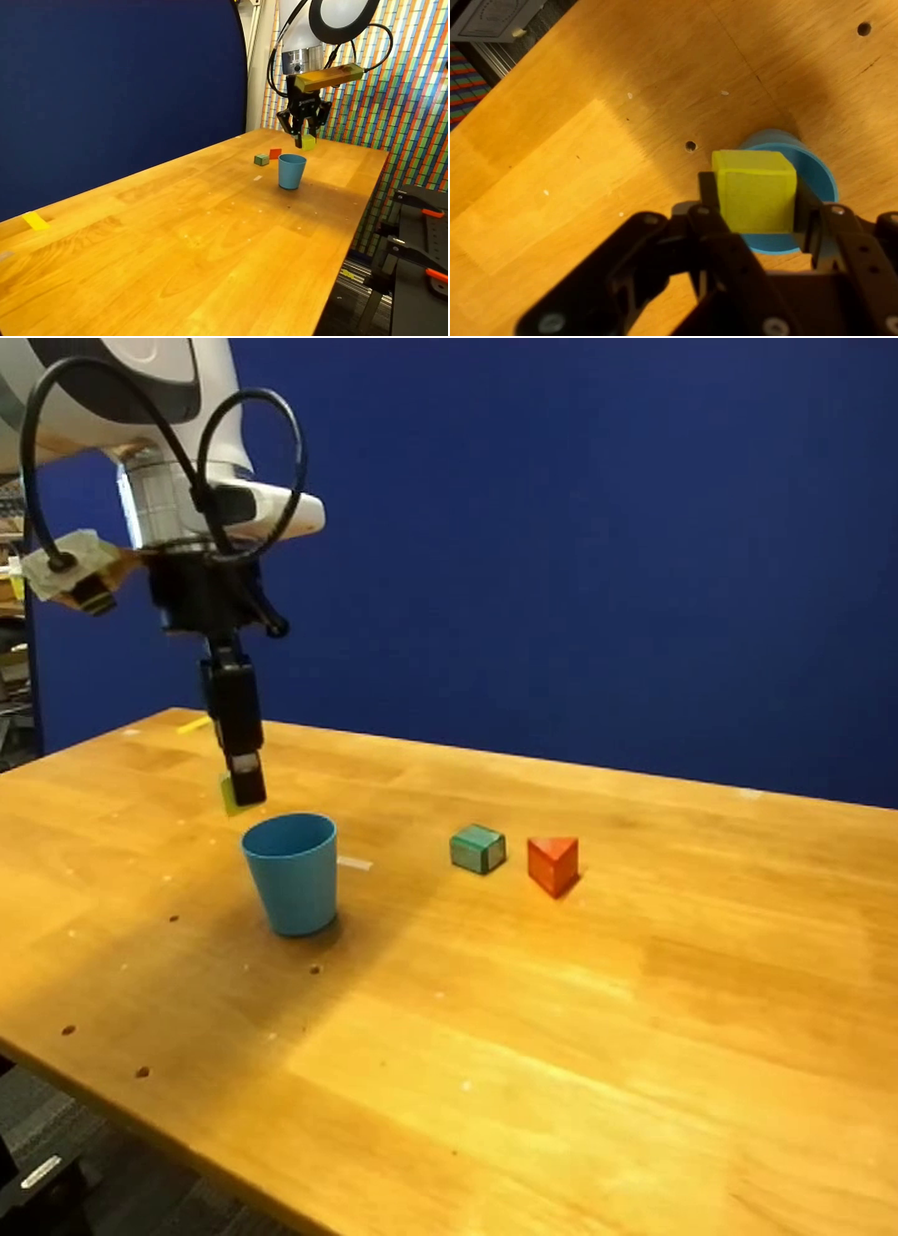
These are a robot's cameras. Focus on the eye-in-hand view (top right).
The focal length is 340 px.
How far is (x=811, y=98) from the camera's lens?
26.3 cm

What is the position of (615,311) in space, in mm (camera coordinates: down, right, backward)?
(34, -14, -83)

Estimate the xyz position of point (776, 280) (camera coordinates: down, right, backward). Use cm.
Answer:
(3.1, 2.8, -9.2)

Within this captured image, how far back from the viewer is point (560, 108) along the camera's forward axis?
320mm

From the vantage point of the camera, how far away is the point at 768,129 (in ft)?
0.913

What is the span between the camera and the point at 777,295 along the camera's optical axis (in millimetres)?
76

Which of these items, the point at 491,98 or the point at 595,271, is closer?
the point at 595,271

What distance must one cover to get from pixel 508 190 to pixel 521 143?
5.8 centimetres

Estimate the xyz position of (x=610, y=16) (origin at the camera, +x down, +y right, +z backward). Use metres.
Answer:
(-0.123, -0.051, -0.280)

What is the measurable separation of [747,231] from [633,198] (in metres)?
0.196

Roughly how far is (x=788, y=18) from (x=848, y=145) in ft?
0.357

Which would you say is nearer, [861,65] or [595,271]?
[595,271]

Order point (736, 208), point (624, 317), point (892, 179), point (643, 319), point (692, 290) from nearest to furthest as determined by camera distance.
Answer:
point (624, 317) < point (736, 208) < point (892, 179) < point (692, 290) < point (643, 319)

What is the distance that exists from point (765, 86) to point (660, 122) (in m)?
0.093

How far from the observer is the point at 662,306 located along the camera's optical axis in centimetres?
37.2

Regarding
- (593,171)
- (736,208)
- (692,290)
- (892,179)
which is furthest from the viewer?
(692,290)

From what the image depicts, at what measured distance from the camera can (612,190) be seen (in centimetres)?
33.6

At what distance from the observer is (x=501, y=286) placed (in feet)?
1.371

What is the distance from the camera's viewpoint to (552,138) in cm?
33.3

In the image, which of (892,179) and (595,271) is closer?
(595,271)

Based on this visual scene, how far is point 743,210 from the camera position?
5.87 inches

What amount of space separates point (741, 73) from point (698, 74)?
0.112 feet

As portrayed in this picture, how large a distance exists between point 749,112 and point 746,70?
0.033m
